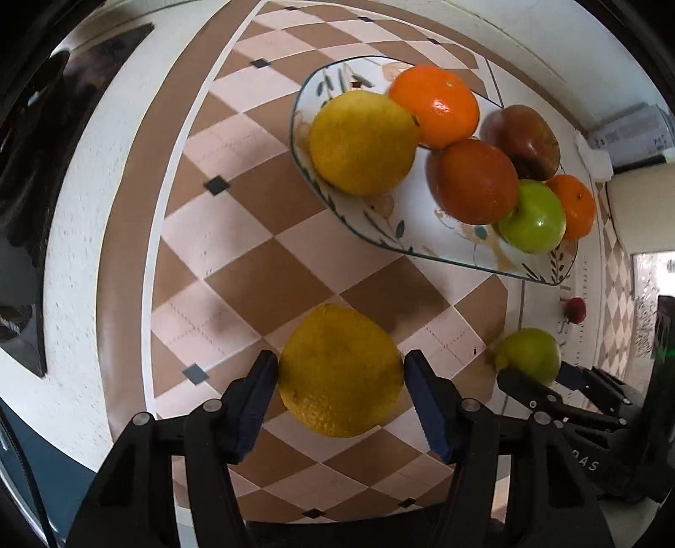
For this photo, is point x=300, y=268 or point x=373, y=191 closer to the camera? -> Point x=373, y=191
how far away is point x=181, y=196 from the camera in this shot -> About 13.6 centimeters
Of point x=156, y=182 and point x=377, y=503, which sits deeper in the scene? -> Point x=377, y=503
